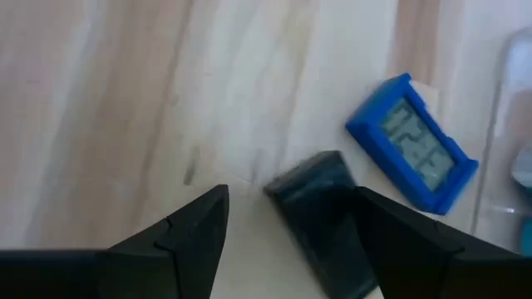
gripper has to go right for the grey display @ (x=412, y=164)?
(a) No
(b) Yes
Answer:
b
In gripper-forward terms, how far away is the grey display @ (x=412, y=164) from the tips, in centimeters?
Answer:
2.2cm
